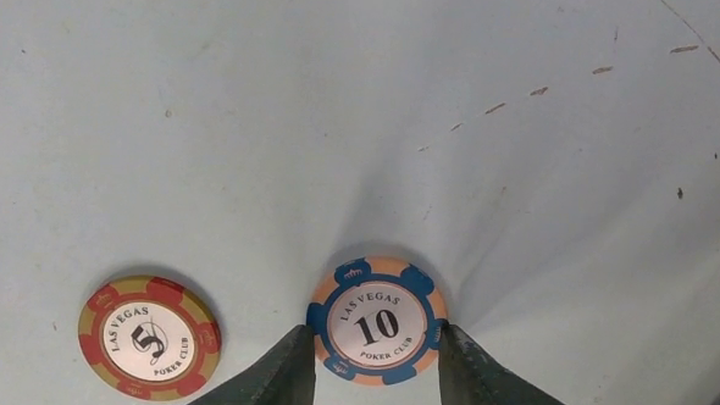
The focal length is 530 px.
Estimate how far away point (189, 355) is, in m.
0.152
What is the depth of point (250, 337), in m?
0.152
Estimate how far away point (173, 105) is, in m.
0.127
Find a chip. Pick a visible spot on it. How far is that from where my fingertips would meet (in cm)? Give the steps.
Where the fingertips would meet: at (375, 334), depth ≈ 14.9 cm
Chip: at (378, 303), depth ≈ 14.5 cm
Forward = object depth - fingertip depth = 14.5 - 14.9 = -0.4 cm
Right of the fingertips ≈ 0.1 cm
Down from the fingertips ≈ -0.9 cm
Straight-line distance = √(forward² + right² + down²) = √((-0.4)² + 0.1² + (-0.9)²) = 1.0 cm
